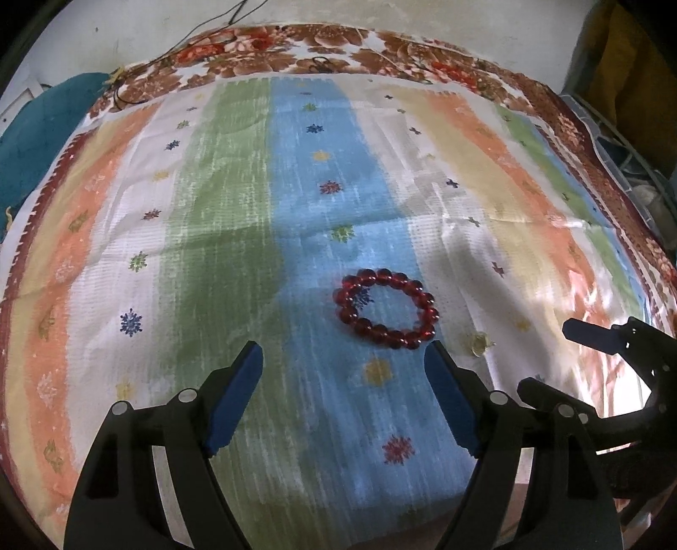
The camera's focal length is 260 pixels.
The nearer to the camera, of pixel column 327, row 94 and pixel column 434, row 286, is pixel column 434, row 286.
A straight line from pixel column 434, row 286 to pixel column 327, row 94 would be 357 mm long.
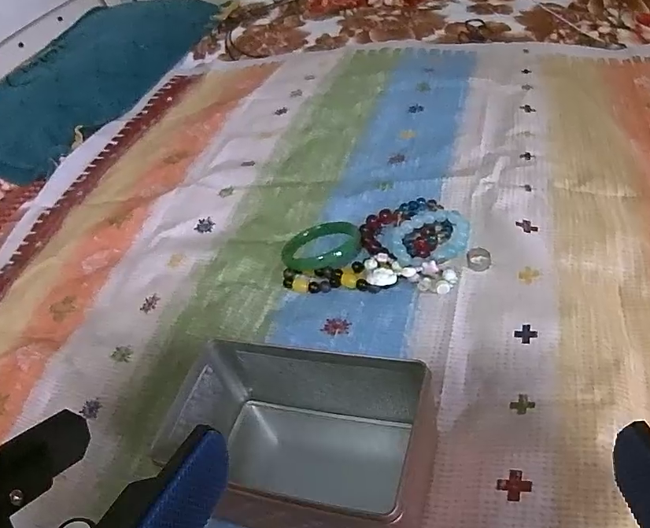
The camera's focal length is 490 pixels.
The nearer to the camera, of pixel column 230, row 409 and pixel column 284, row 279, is pixel column 230, row 409.
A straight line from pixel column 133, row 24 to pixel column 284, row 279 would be 858 mm long.
